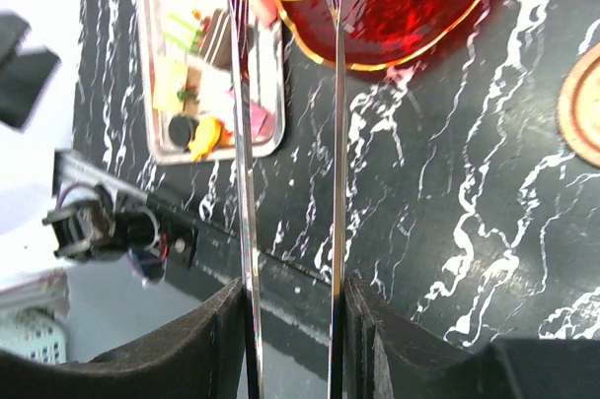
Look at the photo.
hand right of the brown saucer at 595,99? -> No
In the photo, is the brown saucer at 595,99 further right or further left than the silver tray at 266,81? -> right
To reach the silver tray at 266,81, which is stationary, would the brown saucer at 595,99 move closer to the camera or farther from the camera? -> farther
